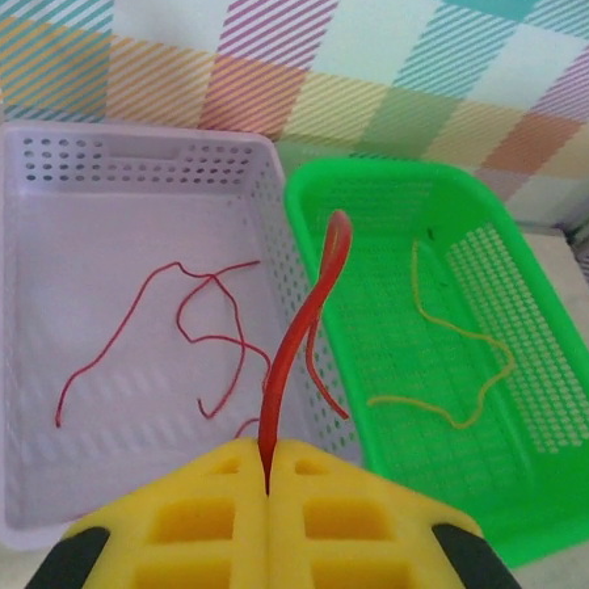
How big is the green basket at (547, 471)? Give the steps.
Real size ≈ 37.4 cm
Opposite edges: (348, 158), (552, 551)
Apparent size = √((552 − 348)² + (551 − 158)²) = 443 px
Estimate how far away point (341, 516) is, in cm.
7.2
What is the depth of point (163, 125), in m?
0.503
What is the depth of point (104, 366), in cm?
43.6
